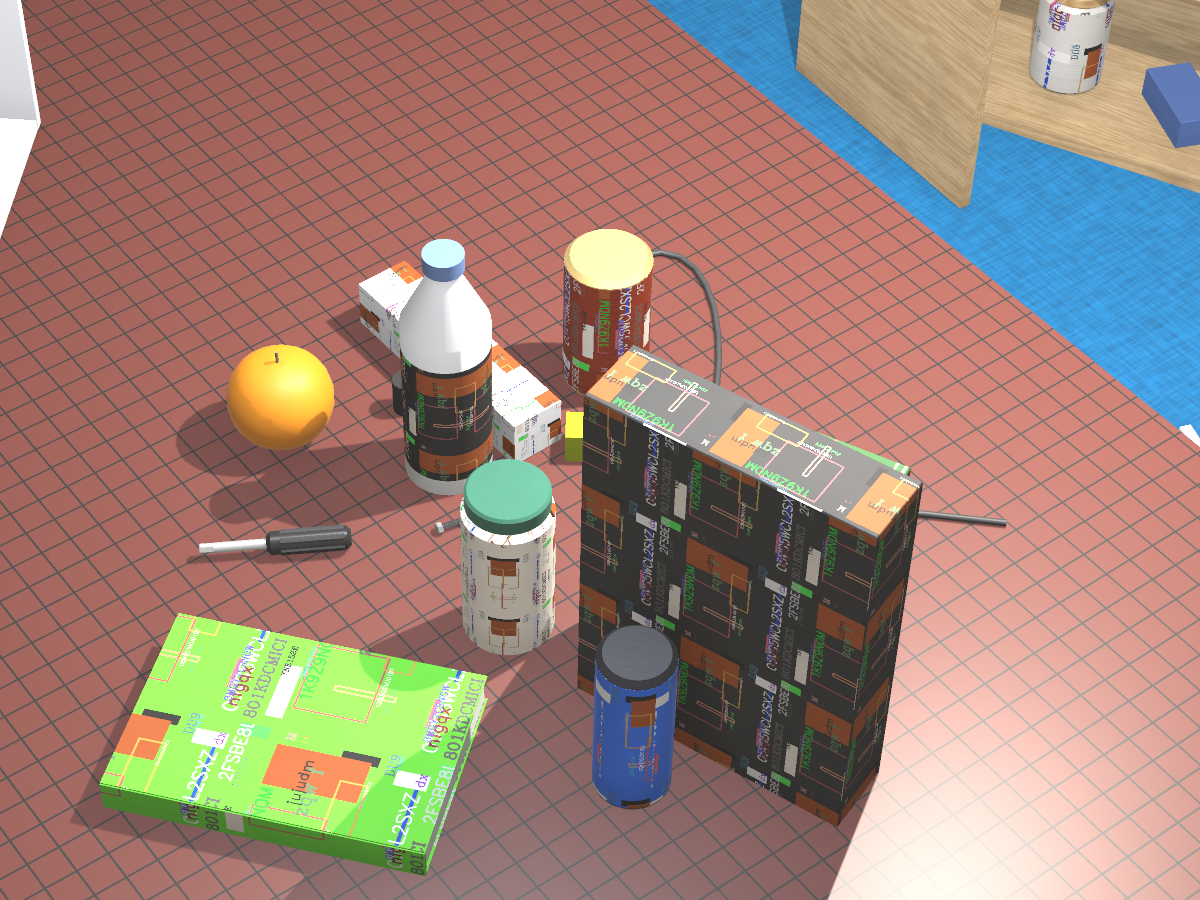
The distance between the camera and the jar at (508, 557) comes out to 182cm.
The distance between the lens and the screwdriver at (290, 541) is 195cm.
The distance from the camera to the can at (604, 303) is 200cm.
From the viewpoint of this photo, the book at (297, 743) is 181cm away.
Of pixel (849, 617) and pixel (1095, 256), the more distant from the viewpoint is pixel (1095, 256).
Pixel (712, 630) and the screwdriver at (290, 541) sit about 36cm from each other.
